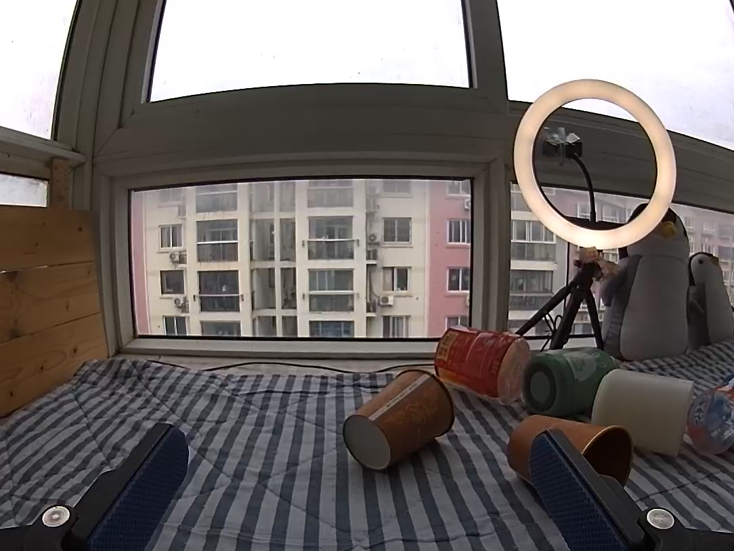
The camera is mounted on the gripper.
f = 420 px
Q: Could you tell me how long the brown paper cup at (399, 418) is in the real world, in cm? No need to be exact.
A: 10
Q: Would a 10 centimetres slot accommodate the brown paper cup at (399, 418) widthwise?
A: Yes
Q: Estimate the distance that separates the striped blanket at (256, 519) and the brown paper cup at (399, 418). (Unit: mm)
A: 141
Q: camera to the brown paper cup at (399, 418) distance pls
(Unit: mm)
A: 335
